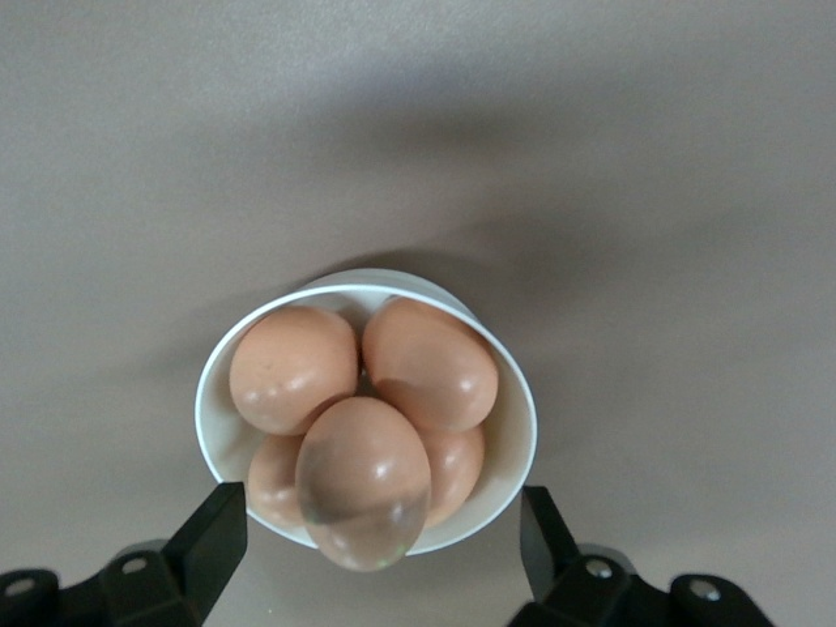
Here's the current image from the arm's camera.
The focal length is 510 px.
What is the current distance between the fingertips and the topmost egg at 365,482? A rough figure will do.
17 millimetres
